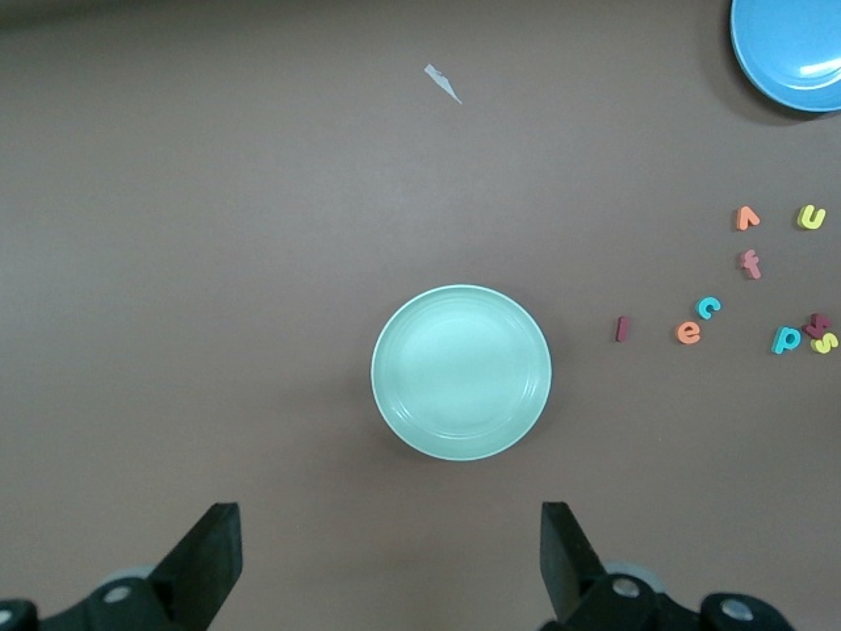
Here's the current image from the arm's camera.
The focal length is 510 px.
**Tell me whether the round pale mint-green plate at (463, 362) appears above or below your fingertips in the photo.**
above

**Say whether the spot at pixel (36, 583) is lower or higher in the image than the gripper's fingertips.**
lower

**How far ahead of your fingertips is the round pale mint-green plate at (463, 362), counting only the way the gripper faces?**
41.2cm

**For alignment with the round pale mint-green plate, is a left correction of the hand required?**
no

